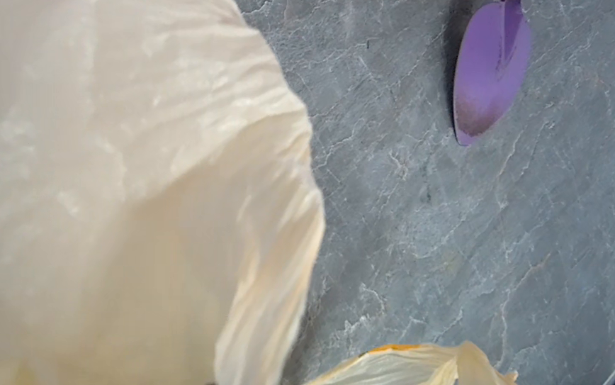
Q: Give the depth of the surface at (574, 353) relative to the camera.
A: Roughly 50 centimetres.
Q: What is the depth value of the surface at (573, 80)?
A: Roughly 49 centimetres from the viewpoint.
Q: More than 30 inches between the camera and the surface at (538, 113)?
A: nope
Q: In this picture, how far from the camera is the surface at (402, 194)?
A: That's 36 centimetres.
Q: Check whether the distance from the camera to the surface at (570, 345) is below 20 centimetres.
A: nope
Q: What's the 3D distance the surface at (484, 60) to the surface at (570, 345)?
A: 26 centimetres
